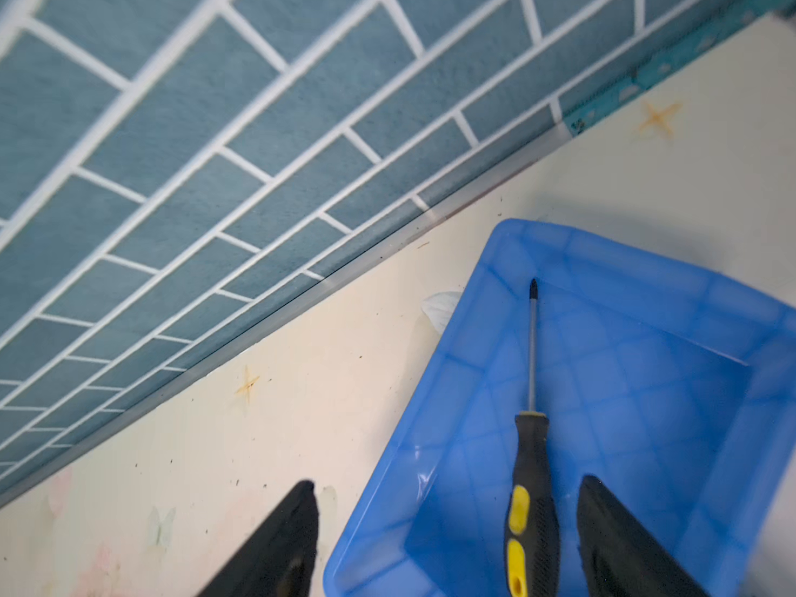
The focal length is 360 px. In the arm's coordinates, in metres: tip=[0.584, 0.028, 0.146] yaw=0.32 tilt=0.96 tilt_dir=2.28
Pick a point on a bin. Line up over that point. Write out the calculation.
Bin: at (671, 386)
Spot straight below the gripper: (540, 467)
Offset right in the image ≈ 0.066 m
Offset up in the image ≈ 0.036 m
Image right, in the arm's axes = (cos(yaw), sin(yaw)) = (cos(0.32), sin(0.32)) = (0.949, 0.315)
Image up, in the arm's axes = (-sin(yaw), cos(yaw)) = (-0.315, 0.949)
Move = offset right × image right + offset up × image up = 0.066 × (0.949, 0.315) + 0.036 × (-0.315, 0.949) = (0.051, 0.055) m
Target = tip + move = (0.584, 0.028) + (0.051, 0.055) = (0.635, 0.083) m
Distance to move = √(0.051² + 0.055²) = 0.075 m
Lined up already (within 0.02 m)? 0.075 ≥ 0.02, so no
